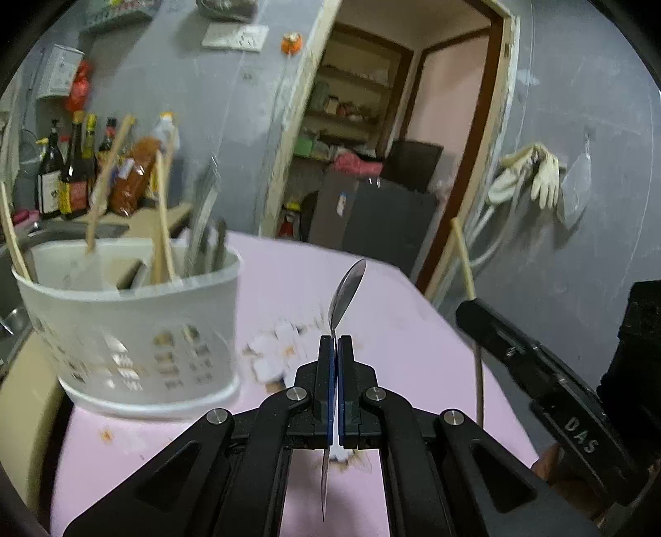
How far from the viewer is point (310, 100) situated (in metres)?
1.559

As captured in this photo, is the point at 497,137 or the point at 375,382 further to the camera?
the point at 497,137

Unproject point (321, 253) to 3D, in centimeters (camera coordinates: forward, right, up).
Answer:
(51.6, -2.2, 5.3)

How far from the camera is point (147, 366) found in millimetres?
123

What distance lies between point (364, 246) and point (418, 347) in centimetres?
94.7

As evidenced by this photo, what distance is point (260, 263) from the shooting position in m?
0.410

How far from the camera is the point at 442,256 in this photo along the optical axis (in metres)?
0.982

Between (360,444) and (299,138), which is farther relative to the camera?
(299,138)

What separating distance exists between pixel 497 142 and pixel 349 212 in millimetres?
729

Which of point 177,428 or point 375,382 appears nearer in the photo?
point 375,382

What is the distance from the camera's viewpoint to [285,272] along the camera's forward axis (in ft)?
1.343

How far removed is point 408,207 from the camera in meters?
1.211

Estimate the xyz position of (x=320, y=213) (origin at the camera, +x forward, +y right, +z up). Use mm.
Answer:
(1451, -67, 381)

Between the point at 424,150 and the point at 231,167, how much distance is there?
1065 mm

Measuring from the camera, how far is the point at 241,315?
0.964 ft

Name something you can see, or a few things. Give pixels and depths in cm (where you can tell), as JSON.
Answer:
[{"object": "metal spoon", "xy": [346, 291], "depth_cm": 12.9}, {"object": "open doorway", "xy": [384, 145]}, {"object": "pink table", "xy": [413, 351], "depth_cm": 31.8}, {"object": "white perforated utensil basket", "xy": [132, 322], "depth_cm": 10.5}]

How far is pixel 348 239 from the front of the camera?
1.195 m

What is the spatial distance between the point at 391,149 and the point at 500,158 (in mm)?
885
